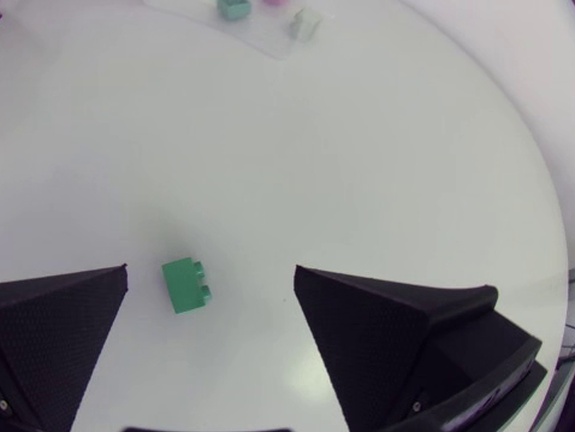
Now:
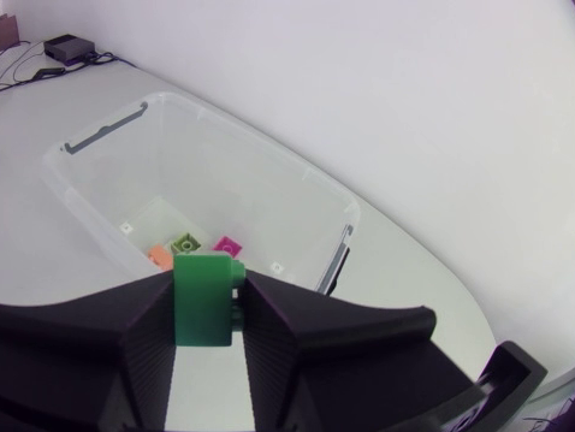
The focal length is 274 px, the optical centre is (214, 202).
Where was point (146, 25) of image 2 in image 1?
out of view
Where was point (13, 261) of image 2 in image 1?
[47, 39]
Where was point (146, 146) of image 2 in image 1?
out of view
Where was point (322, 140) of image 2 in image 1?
out of view
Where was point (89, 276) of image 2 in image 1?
[129, 22]
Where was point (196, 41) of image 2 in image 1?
out of view
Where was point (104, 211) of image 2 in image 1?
out of view
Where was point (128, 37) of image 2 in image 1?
out of view
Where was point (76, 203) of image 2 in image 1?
out of view
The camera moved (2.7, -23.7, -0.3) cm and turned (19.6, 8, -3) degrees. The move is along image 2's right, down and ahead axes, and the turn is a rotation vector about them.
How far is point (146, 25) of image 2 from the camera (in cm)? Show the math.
Match in image 1: out of view, so can't triangulate
Estimated depth ~ 64.4 cm
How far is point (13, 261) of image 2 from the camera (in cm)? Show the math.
Match in image 1: (47, 39)
Lens distortion: too large to triangulate
Estimated depth ~ 32.9 cm
